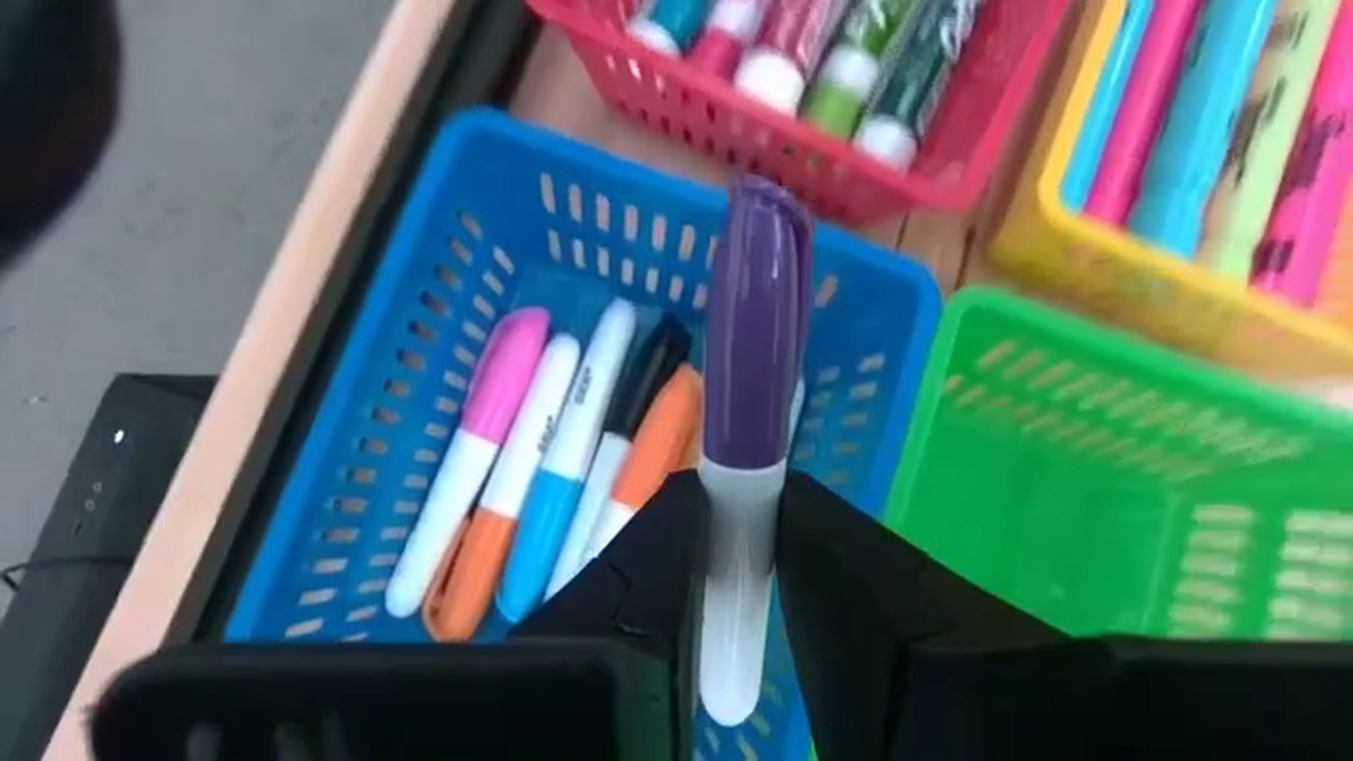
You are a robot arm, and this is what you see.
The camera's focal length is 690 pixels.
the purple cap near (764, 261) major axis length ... 38 mm
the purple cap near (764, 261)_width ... 13 mm
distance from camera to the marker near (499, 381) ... 181 mm
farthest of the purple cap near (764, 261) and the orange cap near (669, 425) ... The orange cap
